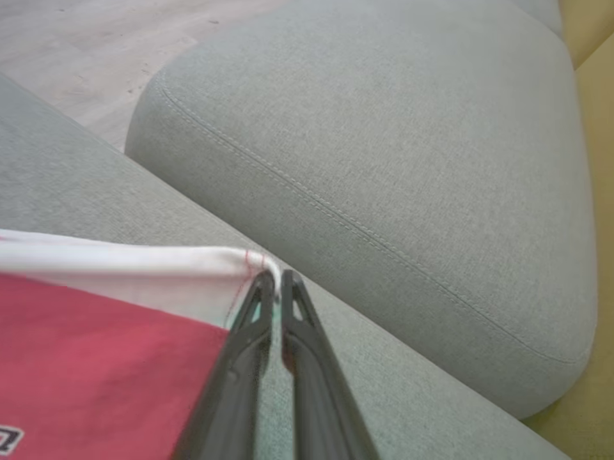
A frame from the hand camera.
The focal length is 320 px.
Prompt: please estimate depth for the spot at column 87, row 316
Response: ~4.6 in

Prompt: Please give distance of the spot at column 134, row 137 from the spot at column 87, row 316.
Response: ~10.7 in

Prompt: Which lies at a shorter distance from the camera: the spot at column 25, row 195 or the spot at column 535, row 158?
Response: the spot at column 25, row 195

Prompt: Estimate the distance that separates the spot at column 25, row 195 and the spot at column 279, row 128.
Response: ~8.3 in

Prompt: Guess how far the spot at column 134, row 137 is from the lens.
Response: ~13.1 in

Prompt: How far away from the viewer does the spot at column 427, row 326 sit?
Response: ~11.8 in

